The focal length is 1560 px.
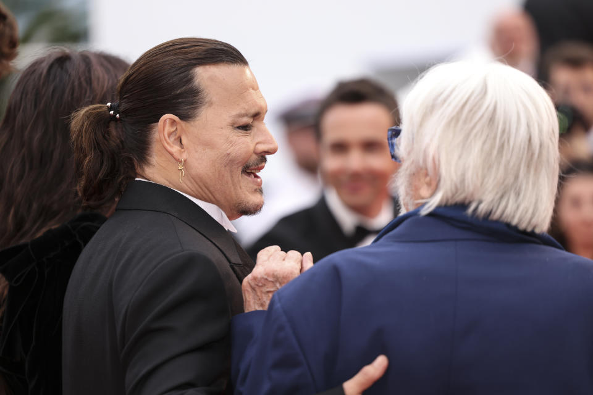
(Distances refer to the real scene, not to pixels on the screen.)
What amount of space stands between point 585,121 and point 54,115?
7032 millimetres

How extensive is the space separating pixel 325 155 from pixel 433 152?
562 cm

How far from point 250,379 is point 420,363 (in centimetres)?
46

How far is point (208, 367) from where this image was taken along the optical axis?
403 centimetres

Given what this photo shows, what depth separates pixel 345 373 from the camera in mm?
3861

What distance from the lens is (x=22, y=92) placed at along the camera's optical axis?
5.67 metres

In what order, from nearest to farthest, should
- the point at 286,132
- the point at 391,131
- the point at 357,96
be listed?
1. the point at 391,131
2. the point at 357,96
3. the point at 286,132

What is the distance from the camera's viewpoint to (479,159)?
3875 mm

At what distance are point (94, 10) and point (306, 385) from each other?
1257 centimetres

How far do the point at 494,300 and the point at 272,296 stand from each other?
59 cm

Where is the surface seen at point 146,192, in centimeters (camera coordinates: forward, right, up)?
(463, -45, 1)

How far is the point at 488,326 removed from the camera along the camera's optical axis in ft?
12.4

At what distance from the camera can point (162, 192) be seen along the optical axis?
4637 millimetres

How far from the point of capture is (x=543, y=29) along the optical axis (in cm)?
1456

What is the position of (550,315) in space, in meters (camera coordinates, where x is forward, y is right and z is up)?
(3.81, 0.62, -0.29)

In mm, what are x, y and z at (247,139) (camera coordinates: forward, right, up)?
(4898, -155, 184)

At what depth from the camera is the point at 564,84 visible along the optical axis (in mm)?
12344

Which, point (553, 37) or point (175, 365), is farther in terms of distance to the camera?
point (553, 37)

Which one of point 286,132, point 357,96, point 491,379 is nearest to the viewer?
point 491,379

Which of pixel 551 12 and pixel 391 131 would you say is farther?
pixel 551 12

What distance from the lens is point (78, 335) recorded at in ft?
14.5

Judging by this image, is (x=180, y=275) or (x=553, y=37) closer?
(x=180, y=275)

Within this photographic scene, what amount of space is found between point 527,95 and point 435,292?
58cm
